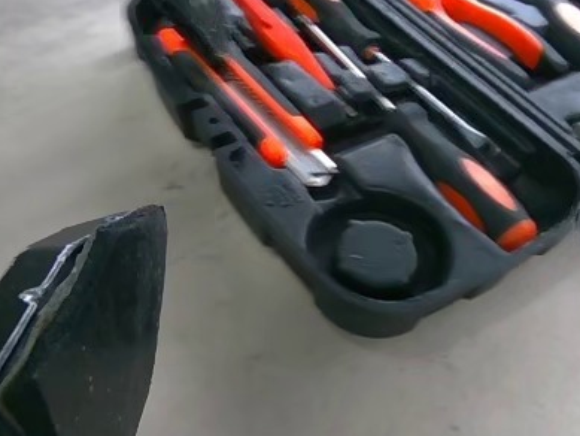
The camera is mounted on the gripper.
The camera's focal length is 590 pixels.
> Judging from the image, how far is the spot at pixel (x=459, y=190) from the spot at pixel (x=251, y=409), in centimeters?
approx. 12.3 cm
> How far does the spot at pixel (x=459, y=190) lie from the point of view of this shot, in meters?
approx. 0.249 m
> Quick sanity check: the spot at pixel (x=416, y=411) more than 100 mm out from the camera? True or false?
true
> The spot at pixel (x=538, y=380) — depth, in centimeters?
approx. 21.5 cm
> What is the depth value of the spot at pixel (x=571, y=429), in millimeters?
approx. 205 mm
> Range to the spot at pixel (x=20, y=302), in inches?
approx. 2.6 in
